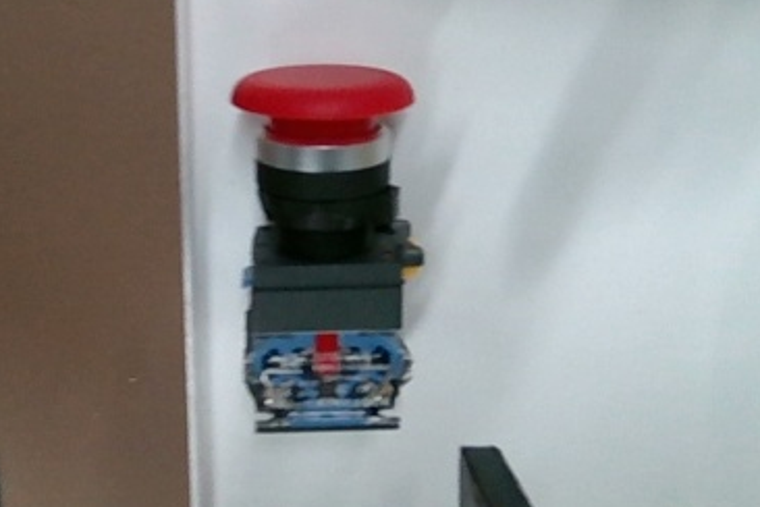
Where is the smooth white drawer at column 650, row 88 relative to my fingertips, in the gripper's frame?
right: 0.111 m / up: 0.076 m / forward: 0.061 m
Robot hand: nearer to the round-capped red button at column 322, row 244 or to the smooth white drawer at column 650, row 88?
the round-capped red button
